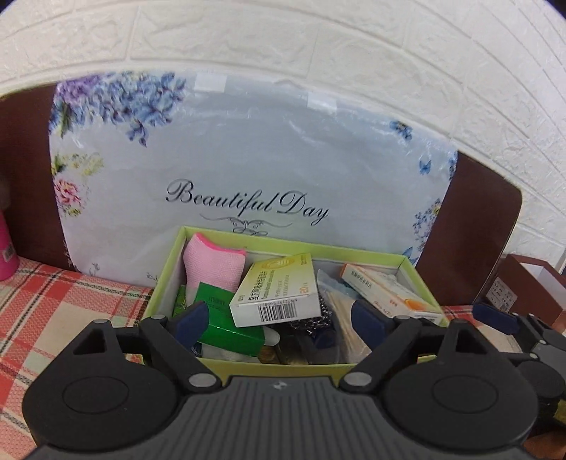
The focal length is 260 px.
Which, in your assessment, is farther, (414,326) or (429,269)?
(429,269)

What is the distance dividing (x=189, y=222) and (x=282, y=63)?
0.20m

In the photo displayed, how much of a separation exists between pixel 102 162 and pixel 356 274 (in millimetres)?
311

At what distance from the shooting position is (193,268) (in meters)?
0.27

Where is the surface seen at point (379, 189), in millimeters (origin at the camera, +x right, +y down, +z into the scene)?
(113, -56, 278)

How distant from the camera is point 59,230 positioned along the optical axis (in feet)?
0.85

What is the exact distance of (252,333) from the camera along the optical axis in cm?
19.7

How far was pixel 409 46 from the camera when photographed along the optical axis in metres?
0.21

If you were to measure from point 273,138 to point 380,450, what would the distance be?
0.815 feet

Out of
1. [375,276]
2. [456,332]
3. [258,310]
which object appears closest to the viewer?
[456,332]

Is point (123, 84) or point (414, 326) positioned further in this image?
point (123, 84)

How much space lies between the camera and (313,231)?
0.972ft

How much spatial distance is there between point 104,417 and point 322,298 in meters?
0.21

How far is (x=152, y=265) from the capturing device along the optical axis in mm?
303

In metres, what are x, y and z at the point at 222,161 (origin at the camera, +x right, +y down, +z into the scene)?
(-0.056, -0.077, 0.246)

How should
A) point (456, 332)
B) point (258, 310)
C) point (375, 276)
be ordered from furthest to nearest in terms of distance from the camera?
point (375, 276) > point (258, 310) > point (456, 332)

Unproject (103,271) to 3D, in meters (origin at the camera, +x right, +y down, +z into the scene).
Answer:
(-0.242, 0.044, 0.303)

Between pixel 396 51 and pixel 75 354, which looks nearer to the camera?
pixel 75 354

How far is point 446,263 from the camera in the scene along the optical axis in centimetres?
35.0

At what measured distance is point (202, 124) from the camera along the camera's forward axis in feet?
0.74

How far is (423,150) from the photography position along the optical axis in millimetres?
258

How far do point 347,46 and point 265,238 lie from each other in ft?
0.76

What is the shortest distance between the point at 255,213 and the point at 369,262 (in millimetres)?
154
